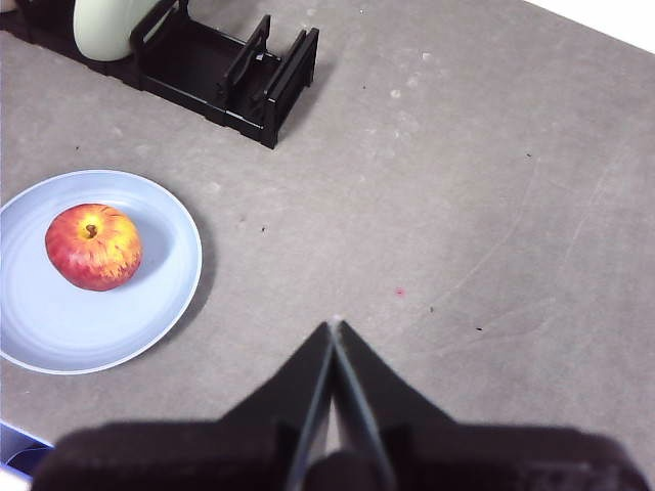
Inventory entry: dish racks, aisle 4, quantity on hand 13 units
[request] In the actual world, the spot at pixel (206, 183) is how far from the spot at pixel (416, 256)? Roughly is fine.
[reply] 244 mm
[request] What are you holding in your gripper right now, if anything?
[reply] Nothing
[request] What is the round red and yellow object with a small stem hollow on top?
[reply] An apple
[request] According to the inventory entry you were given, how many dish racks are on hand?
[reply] 13 units
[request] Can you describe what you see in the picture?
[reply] A pale blue plate with a piece of fruit on it sits on a grayish-brown surface, near a black rack holding a pale green item, with dark gripper fingers at the bottom.
